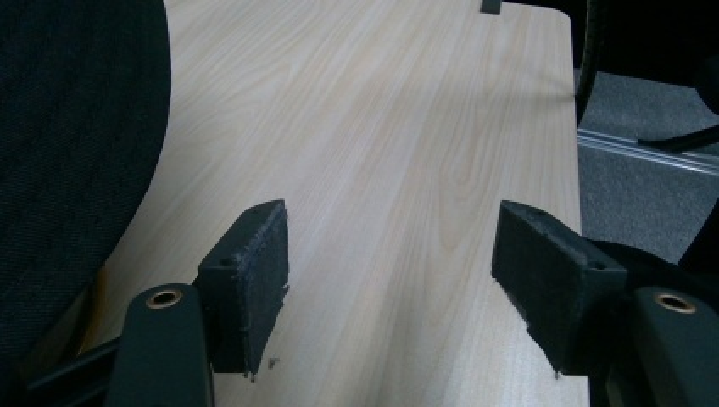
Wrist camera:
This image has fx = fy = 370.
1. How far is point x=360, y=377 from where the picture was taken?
Around 6.1 in
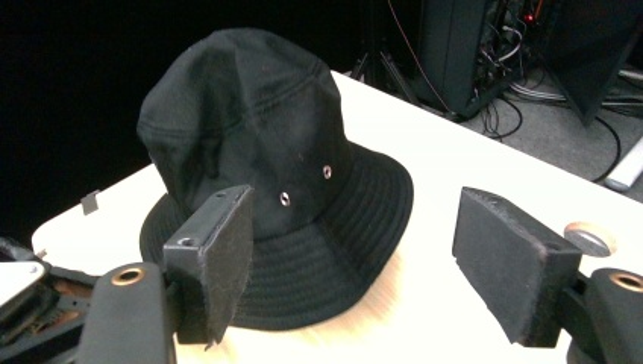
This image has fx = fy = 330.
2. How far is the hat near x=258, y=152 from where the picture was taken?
Around 8.9 in
